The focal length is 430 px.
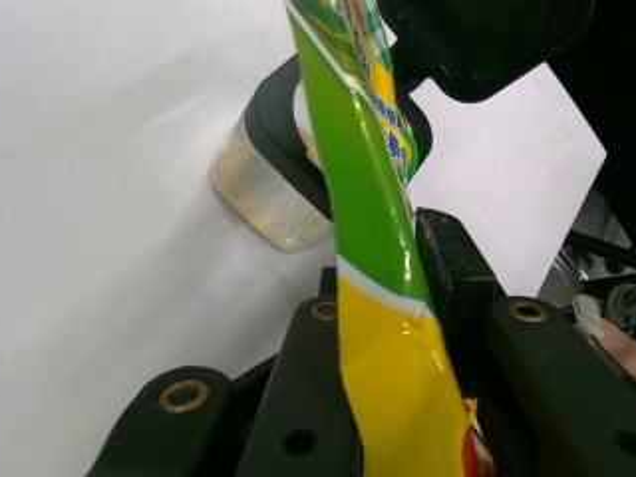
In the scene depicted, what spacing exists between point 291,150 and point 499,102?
272mm

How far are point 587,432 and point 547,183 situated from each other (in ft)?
1.231

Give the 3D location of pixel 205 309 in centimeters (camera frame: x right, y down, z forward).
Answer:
(-5.6, 3.6, 22.5)

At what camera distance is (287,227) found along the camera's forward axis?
0.735 ft

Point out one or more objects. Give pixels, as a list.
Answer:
- bag (374,259)

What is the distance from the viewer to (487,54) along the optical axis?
0.596ft

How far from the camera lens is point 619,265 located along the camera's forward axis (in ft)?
4.672

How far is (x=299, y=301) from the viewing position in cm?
24.8

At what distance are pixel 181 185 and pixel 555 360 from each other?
20.7cm

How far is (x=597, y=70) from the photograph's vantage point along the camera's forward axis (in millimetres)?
1022

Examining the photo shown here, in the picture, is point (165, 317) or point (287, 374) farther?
point (165, 317)

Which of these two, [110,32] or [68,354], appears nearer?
[68,354]

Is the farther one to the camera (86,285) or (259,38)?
(259,38)

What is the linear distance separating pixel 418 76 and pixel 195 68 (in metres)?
0.127

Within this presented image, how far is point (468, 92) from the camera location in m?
0.198

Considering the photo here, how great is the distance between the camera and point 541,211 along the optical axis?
1.182 ft

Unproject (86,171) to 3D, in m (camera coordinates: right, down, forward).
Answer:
(-0.109, -0.032, 0.215)

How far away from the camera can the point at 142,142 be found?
0.750ft
